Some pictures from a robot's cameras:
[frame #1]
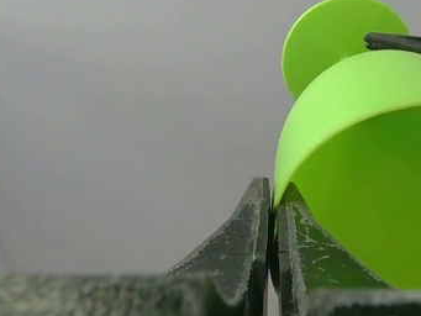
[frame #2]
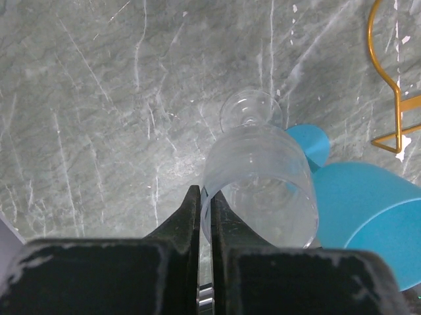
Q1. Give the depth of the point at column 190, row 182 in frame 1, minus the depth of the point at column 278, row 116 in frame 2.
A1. 38.4 cm

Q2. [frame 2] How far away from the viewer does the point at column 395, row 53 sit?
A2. 27.8 cm

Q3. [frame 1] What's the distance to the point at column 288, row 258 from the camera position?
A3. 9.4 cm

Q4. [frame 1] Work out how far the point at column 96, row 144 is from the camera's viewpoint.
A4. 68.0 cm

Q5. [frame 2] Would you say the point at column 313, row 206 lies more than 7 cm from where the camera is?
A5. Yes

